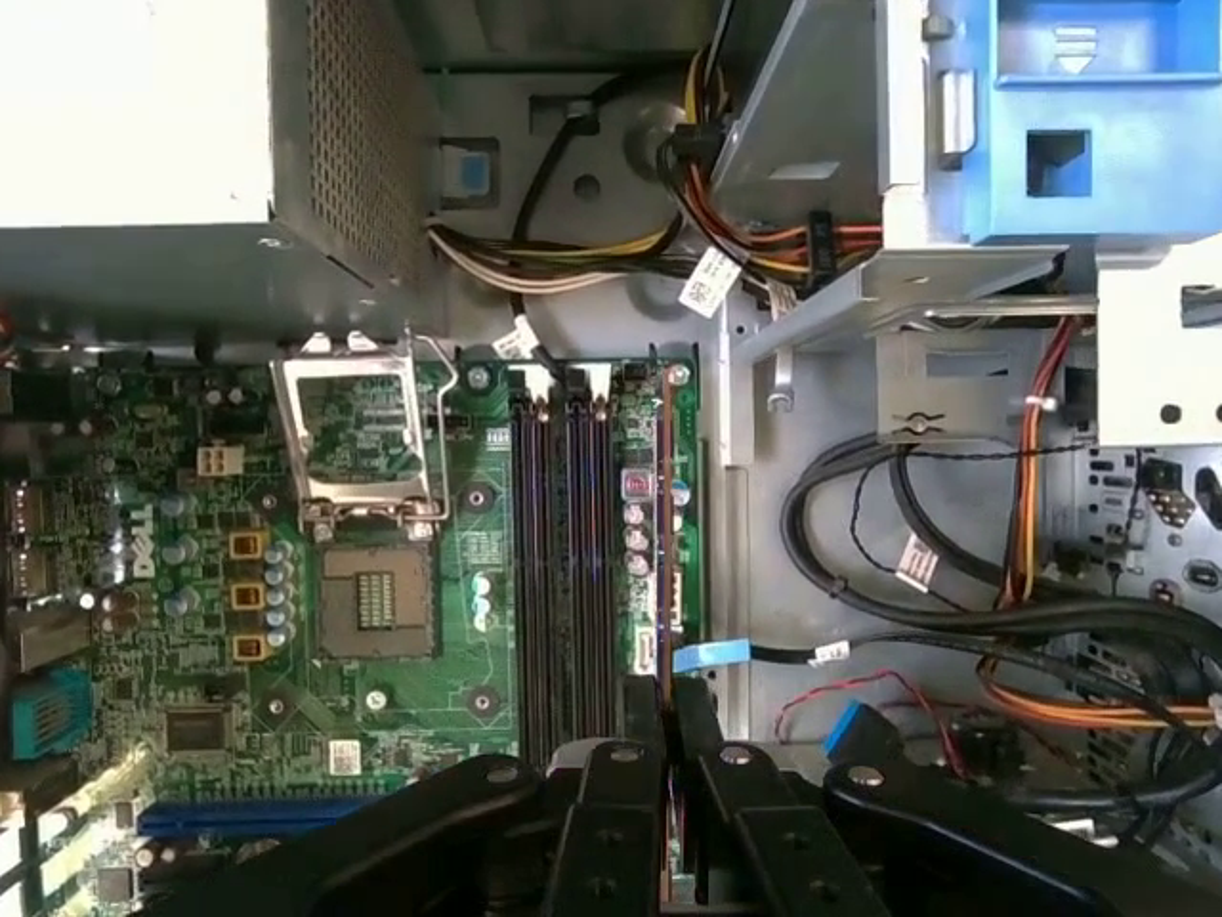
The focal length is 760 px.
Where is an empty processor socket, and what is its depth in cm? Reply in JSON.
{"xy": [373, 602], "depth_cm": 27.4}
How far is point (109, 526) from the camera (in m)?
0.271
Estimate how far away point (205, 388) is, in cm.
26.9
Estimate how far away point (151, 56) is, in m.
0.127
